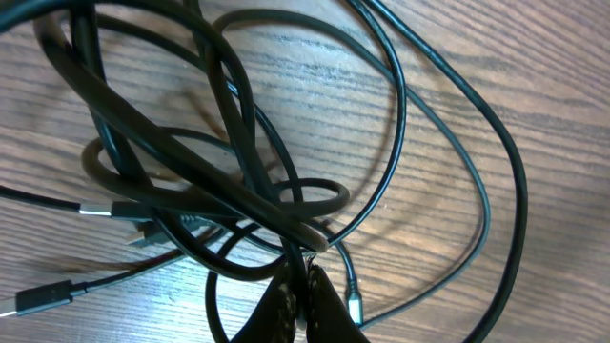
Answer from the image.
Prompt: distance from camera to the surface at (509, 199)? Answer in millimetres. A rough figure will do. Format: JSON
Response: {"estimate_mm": 214}

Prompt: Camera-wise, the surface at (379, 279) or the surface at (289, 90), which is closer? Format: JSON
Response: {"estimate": "surface at (289, 90)"}

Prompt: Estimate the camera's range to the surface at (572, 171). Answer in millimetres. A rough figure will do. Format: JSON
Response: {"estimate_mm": 217}

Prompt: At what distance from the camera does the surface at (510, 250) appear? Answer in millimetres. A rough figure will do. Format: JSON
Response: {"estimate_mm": 228}

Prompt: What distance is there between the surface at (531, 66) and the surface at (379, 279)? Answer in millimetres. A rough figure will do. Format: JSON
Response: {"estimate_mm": 165}

